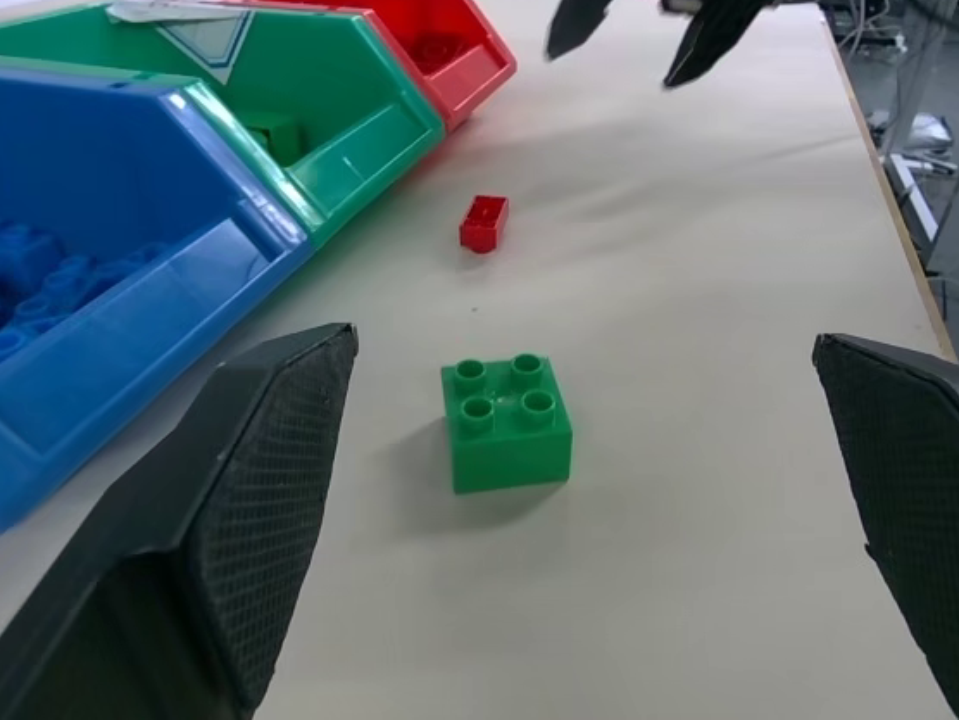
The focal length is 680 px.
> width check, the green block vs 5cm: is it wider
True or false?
false
